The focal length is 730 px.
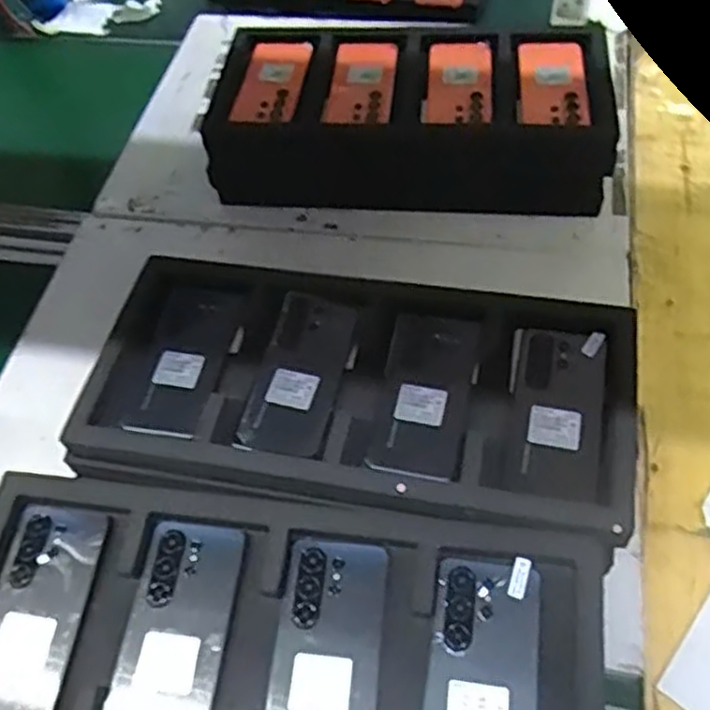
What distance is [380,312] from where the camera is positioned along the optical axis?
699 millimetres

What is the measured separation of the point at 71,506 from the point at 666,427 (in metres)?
0.569

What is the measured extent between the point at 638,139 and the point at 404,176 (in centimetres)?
33.6

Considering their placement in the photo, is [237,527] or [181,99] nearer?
[237,527]

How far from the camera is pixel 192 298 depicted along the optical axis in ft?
2.403

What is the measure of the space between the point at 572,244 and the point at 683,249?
0.430 ft

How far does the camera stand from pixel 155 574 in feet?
1.879

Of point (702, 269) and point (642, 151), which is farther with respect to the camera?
point (642, 151)

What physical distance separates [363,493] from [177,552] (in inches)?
6.09

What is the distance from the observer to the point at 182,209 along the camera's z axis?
99.0 cm

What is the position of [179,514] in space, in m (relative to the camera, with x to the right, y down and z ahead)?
(-0.142, 0.129, 0.592)

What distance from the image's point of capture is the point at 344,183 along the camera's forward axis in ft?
2.973

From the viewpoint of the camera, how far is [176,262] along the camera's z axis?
751 millimetres

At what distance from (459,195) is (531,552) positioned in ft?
1.607

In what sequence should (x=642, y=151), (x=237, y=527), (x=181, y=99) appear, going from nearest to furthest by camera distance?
(x=237, y=527)
(x=642, y=151)
(x=181, y=99)

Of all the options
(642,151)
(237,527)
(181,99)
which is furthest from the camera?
(181,99)

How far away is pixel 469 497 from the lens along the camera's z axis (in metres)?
0.585

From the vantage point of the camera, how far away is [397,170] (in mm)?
892

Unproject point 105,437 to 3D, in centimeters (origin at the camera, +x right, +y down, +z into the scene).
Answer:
(-22.0, 7.3, 64.4)

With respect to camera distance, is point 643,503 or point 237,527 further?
point 643,503

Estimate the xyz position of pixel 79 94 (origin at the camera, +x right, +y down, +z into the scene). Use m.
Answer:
(-0.507, -0.479, 1.346)

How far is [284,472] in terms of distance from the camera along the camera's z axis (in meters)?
0.611

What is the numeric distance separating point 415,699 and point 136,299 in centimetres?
45.2
